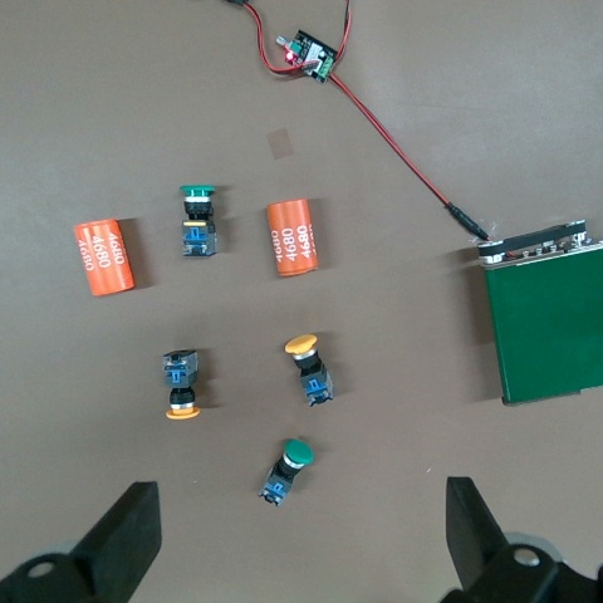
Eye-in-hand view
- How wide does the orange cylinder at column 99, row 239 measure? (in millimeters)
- 46 millimeters
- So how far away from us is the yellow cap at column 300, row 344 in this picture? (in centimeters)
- 55.9 centimeters
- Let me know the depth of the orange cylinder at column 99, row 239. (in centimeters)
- 53.3 centimeters
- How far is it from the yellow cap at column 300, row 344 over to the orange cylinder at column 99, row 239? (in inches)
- 9.9 inches
